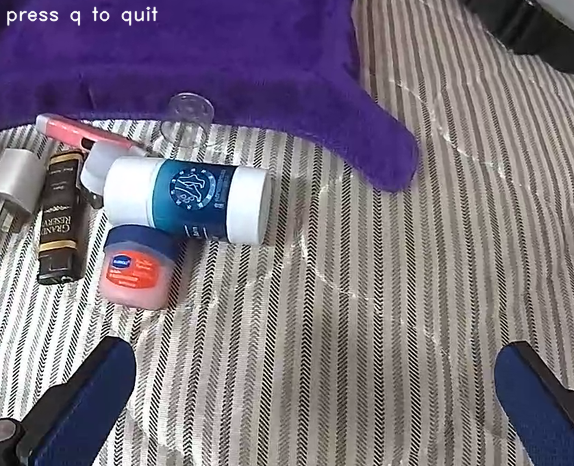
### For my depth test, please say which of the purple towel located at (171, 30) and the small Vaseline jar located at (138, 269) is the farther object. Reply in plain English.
The purple towel, it's more distant.

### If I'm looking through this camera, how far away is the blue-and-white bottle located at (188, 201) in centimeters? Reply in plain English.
I'd estimate 17.9 cm.

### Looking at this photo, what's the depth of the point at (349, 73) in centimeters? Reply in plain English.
Its depth is about 20.1 cm.

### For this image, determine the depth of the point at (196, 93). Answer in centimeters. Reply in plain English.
21.4 cm, roughly.

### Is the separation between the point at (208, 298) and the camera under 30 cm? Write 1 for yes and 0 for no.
1

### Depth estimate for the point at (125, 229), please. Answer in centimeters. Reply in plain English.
The point at (125, 229) sits about 18.6 cm away.

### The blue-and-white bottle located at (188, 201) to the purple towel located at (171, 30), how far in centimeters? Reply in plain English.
About 16.6 cm, straight-line.

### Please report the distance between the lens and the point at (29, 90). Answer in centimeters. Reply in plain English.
Looks like 21.6 cm.

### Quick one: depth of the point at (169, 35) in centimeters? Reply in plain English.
The camera is 26.8 cm from the point at (169, 35).

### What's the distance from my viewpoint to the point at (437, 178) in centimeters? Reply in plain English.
The point at (437, 178) sits about 21.8 cm away.

